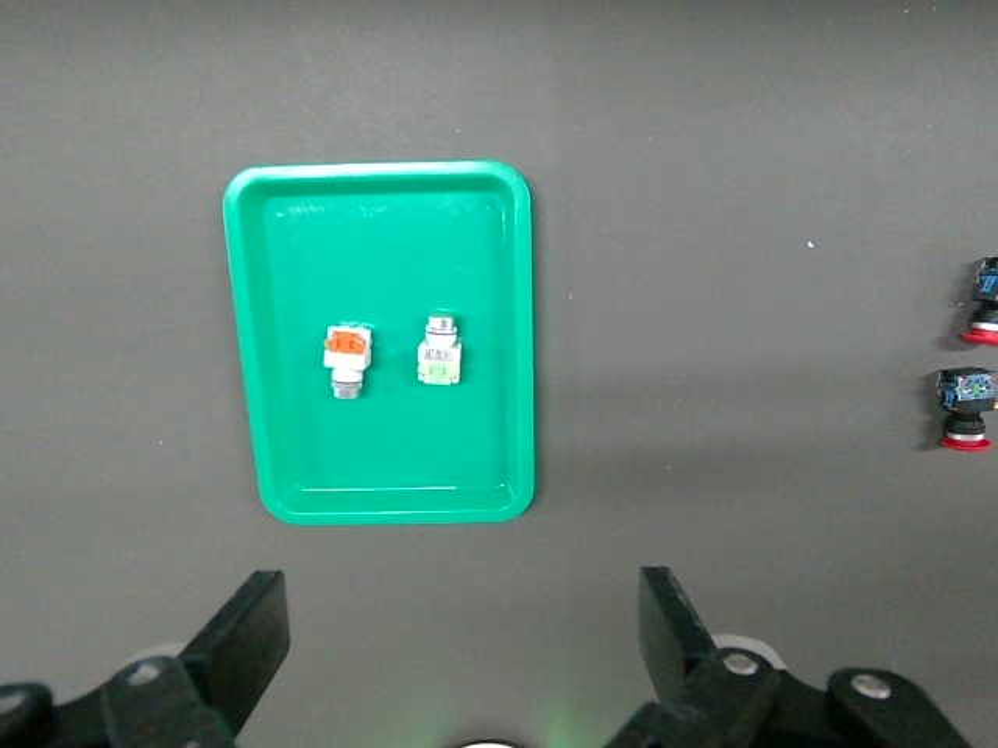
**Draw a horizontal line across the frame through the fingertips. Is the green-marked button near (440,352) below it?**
No.

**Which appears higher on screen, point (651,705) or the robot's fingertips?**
The robot's fingertips.

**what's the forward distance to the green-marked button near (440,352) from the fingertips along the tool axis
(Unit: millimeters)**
384 mm.

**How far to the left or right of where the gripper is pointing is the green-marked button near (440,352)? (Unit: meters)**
Left 0.047 m.

